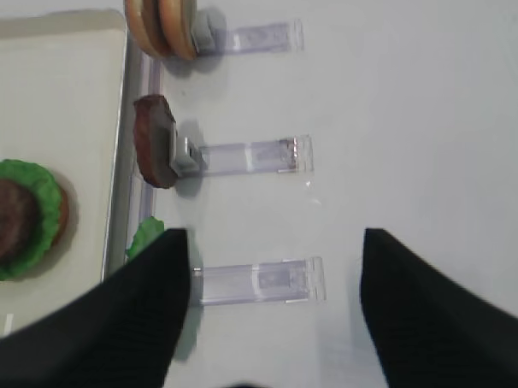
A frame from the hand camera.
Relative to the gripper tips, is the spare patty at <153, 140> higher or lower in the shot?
The spare patty at <153, 140> is higher in the shot.
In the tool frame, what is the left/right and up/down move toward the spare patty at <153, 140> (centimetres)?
Move 10.3 cm left and 4.1 cm down.
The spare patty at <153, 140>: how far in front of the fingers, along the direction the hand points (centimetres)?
Around 23.8 cm to go.
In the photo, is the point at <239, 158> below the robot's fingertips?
No.
